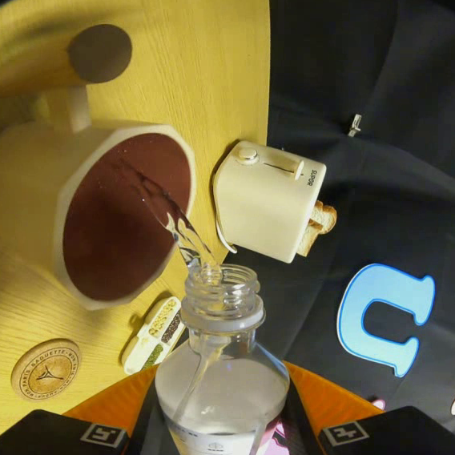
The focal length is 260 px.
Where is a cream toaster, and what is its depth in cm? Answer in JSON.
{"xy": [268, 198], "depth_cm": 34.8}
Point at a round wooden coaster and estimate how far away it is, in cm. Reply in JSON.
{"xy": [46, 369], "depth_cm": 19.3}
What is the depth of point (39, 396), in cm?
18.3
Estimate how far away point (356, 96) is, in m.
0.638
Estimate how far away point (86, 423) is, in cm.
6.3
